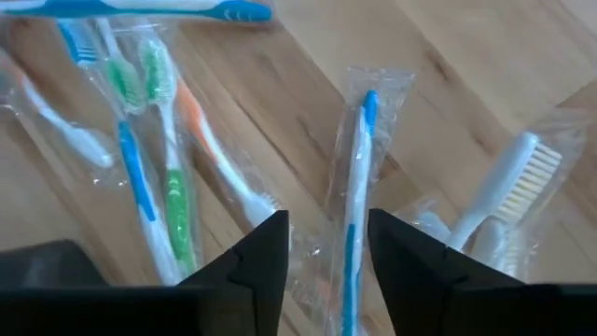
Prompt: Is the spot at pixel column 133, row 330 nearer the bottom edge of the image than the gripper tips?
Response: yes

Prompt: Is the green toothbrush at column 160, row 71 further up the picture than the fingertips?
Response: yes

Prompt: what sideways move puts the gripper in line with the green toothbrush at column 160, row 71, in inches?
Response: left: 3.2

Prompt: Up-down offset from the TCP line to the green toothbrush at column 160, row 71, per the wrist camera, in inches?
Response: up: 1.9

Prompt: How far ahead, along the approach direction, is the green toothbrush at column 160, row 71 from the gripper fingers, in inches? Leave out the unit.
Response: 2.3

